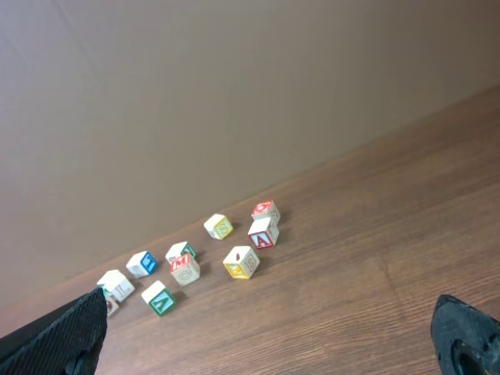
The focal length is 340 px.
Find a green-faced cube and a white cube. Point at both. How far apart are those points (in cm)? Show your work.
Green-faced cube: pixel (158, 297), depth ~ 44.2 cm
White cube: pixel (242, 260), depth ~ 42.1 cm
Gap in the image plane ~ 12.3 cm
Depth gap = 44.2 - 42.1 = 2.1 cm
Straight-line distance = sqrt(gap in the image plane**2 + depth gap**2) = sqrt(12.3**2 + 2.1**2) = 12.5 cm
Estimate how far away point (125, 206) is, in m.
0.65
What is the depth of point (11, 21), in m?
0.51
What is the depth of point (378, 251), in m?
0.36
